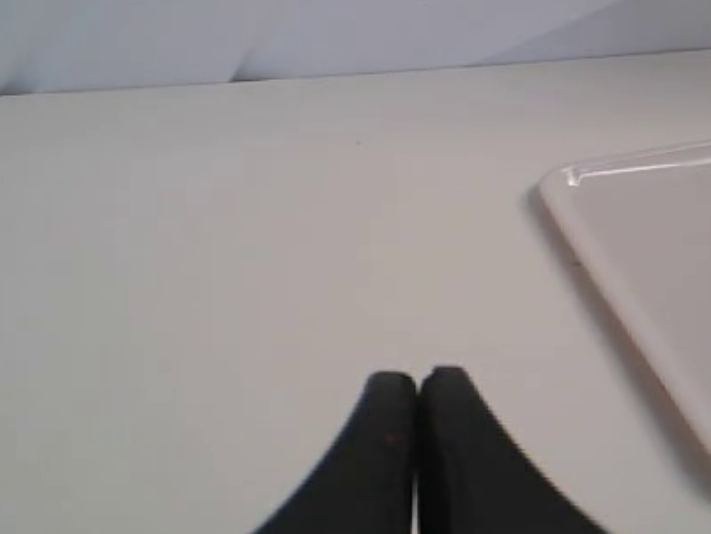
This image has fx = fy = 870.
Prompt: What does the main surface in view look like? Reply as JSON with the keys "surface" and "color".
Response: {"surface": "smooth tabletop", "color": "off-white"}

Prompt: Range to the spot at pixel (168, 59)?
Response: 62.4 centimetres

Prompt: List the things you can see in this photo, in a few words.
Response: Pale tabletop, shallow tray, dark gripper fingers

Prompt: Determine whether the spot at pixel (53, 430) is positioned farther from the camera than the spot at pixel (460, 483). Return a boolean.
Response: True

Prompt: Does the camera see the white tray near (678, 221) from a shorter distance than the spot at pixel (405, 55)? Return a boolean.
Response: True

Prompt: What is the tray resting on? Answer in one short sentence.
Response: The tray is on the pale table.

